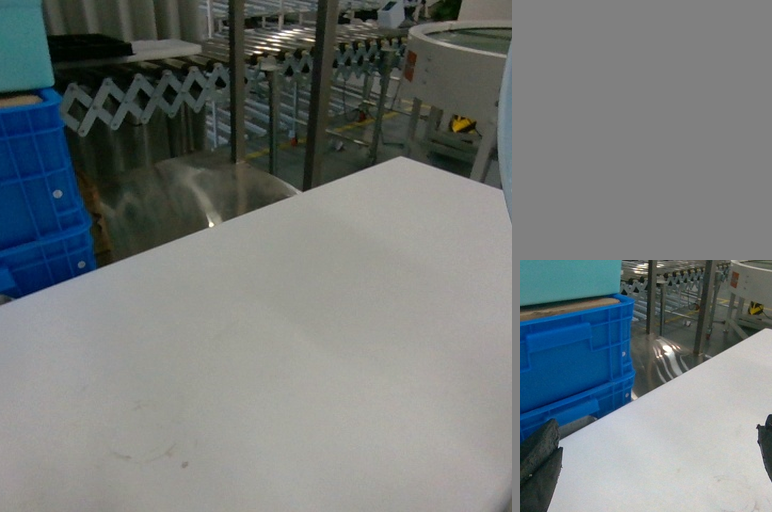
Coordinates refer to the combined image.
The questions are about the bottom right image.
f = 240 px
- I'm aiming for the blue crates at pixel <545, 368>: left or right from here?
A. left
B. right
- A
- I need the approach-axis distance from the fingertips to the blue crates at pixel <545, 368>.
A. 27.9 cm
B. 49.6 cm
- A
